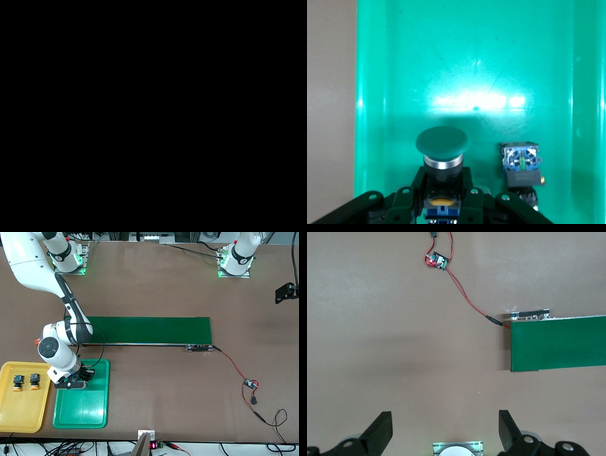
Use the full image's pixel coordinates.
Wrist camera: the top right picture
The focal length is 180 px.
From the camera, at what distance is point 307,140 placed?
8.50 inches

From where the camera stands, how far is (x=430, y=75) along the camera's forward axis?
8.18 inches

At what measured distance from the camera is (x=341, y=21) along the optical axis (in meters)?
0.21

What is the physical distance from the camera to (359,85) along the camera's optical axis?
0.622 feet

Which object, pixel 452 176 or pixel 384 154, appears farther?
pixel 384 154

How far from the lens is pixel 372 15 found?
197 millimetres

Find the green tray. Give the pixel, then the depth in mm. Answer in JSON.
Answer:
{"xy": [471, 70], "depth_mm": 205}

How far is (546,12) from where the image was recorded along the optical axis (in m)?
0.20

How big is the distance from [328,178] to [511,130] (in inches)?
8.80

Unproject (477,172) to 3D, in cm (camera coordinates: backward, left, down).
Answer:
(-20.5, -2.3, 6.8)

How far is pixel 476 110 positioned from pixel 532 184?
94mm

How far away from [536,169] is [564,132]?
0.06 m

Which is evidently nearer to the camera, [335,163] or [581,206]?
[581,206]

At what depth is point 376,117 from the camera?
0.665 ft

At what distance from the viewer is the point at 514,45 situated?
0.20 m

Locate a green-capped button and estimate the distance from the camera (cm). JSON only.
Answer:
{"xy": [442, 142], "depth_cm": 12.7}

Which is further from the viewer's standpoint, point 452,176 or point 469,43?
point 469,43

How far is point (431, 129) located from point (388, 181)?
112 millimetres

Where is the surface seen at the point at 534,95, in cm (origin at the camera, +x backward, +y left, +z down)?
(-20.1, -8.5, -1.9)
